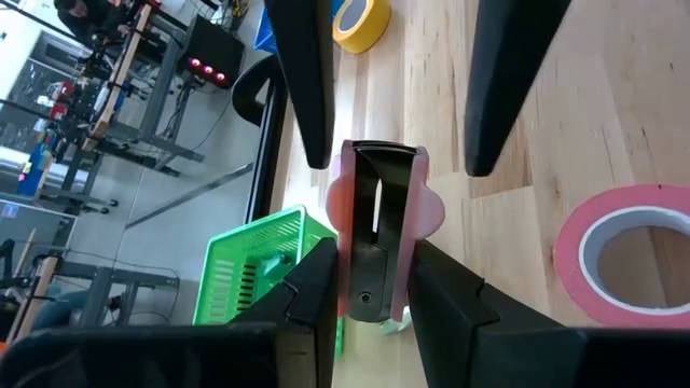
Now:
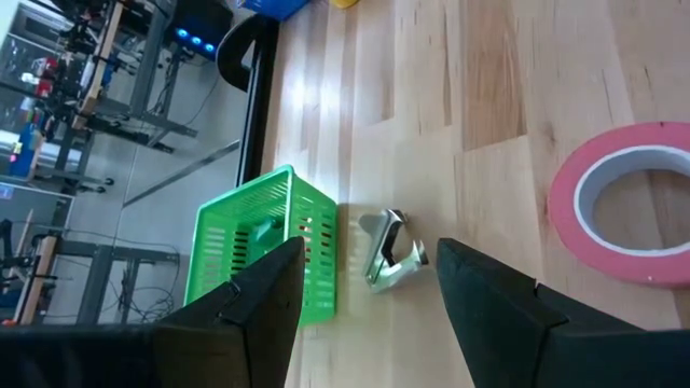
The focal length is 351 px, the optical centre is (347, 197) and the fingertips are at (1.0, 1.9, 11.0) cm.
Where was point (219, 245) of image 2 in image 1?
[228, 277]
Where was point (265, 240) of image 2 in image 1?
[274, 274]
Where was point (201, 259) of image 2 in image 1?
[209, 289]
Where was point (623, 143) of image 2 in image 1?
[625, 203]
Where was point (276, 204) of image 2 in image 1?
[286, 240]
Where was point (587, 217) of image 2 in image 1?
[591, 269]
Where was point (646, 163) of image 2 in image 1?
[647, 221]
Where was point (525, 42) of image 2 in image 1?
[529, 97]
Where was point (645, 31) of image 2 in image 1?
[641, 96]
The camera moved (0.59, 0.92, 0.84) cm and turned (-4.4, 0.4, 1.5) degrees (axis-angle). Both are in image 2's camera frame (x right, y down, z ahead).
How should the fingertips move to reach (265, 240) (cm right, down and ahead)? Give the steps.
In image 1: (274, 274)
Lens distortion: small
With the camera's turn undone = (274, 274) rotated by (4.4, -0.4, -1.5) degrees = (274, 248)
Parallax in x = 274 - 265 = 9 px, too small to triangulate
Estimated depth ~ 32.7 cm
Right of the camera = (x - centre x) * depth / focal length = (265 - 347) * 32.7 / 351 = -7.6 cm
Down from the camera = (y - centre y) * depth / focal length = (240 - 197) * 32.7 / 351 = 4.0 cm
From the fingertips = (right, down, depth) - fingertips = (-7.6, 4.0, 32.7) - (1.0, 1.9, 11.0) = (-8.6, 2.1, 21.7) cm
Between the fingers? no
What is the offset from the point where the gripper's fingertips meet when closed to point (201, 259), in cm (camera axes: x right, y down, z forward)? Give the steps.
In image 1: (209, 289)
Lens distortion: small
With the camera's turn undone = (209, 289) rotated by (4.4, -0.4, -1.5) degrees = (211, 264)
Parallax in x = 211 - 201 = 10 px
Pixels from centre = 211 - 347 = -136 px
Depth = (focal length * move right - pixels from centre * move ahead) / parallax = (351 * 0.59 - (-136) * 0.84) / 10 = (207.09 - (-114.24)) / 10 = 321.33 / 10 = 32.1 cm
Right of the camera ~ -13.5 cm
Down from the camera ~ 5.7 cm
From the fingertips = (right, down, depth) - fingertips = (-13.5, 5.7, 32.1) - (1.0, 1.9, 11.0) = (-14.5, 3.8, 21.1) cm
Between the fingers? no
